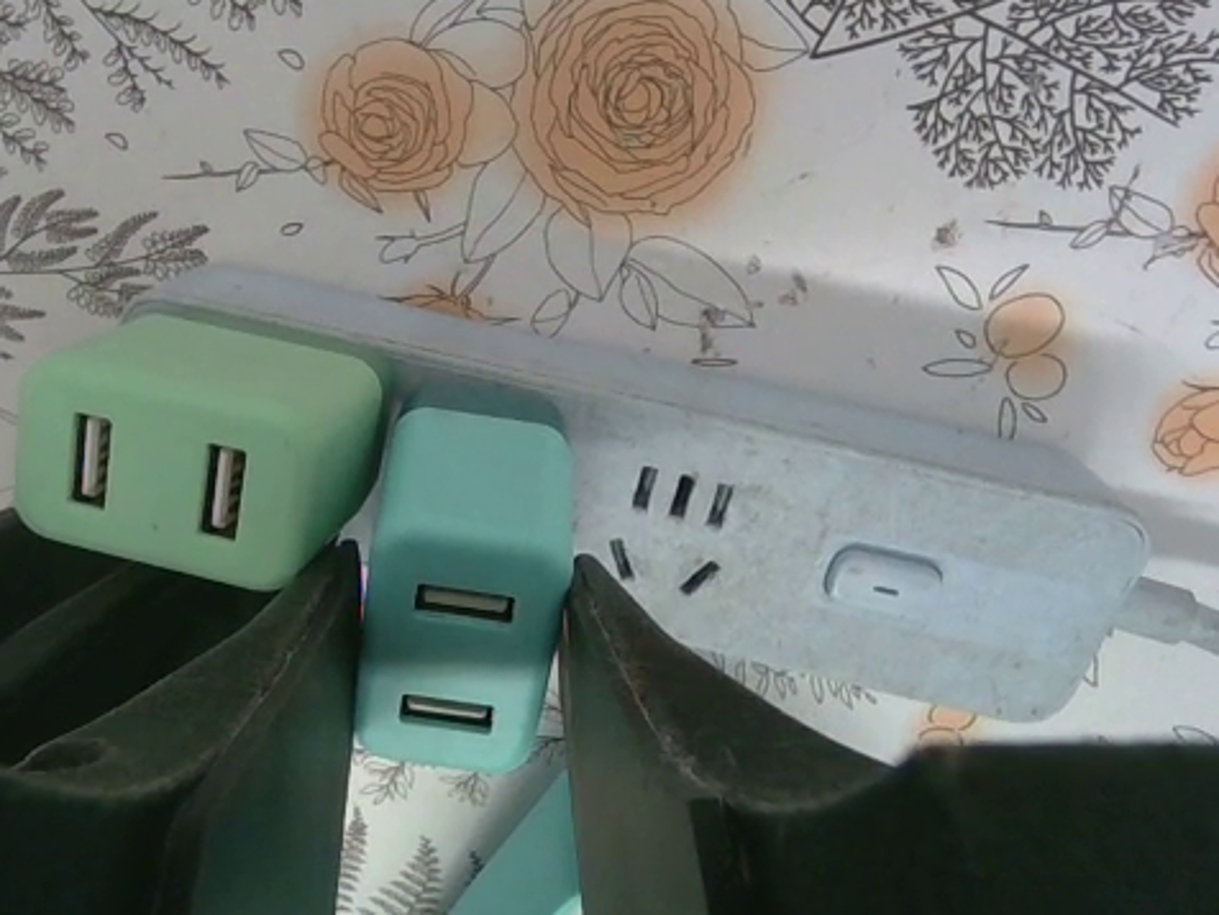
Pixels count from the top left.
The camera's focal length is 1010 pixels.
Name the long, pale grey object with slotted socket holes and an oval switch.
A power strip
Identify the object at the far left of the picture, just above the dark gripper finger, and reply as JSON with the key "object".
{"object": "USB charger plug"}
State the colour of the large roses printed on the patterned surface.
The large roses are orange.
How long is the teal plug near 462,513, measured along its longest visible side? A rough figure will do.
Approximately 0.05 meters.
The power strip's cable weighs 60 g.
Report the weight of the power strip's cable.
The power strip's cable weighs 60 g.
